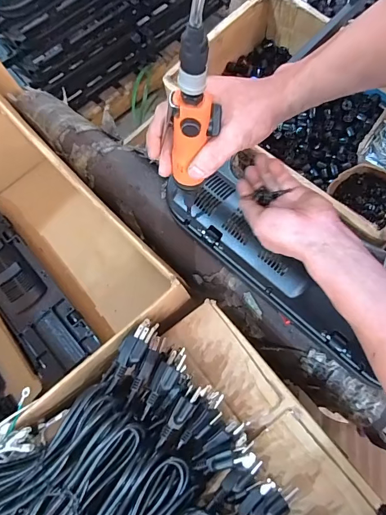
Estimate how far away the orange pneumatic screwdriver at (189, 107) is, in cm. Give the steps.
Edges: (193, 27), (196, 188)
Physical size across the view ≈ 16.1 cm
Size in pixels = √((196 − 193)² + (188 − 27)²) = 161 px
Focal length ≈ 370 px
Distance from the camera = focal length × physical size ÷ size in pixels = 370 × 16.1 ÷ 161 = 37.0 cm
